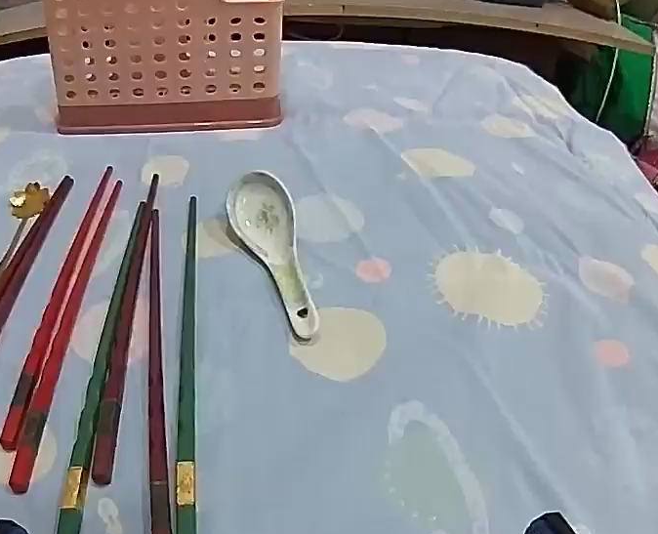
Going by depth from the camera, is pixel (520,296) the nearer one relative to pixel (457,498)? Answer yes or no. no
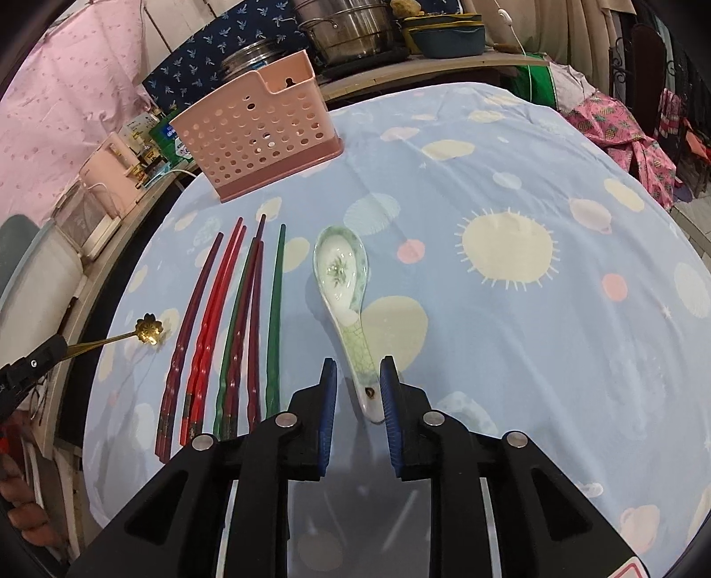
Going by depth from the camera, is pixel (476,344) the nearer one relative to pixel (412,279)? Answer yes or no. yes
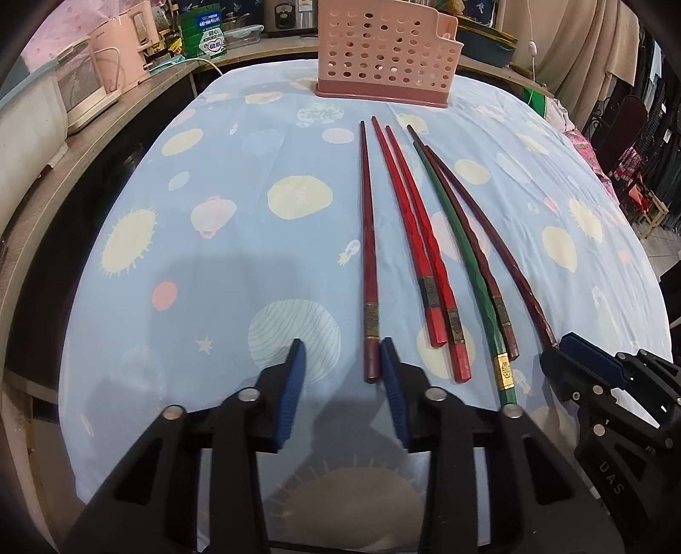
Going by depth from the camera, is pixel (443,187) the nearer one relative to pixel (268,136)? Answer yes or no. yes
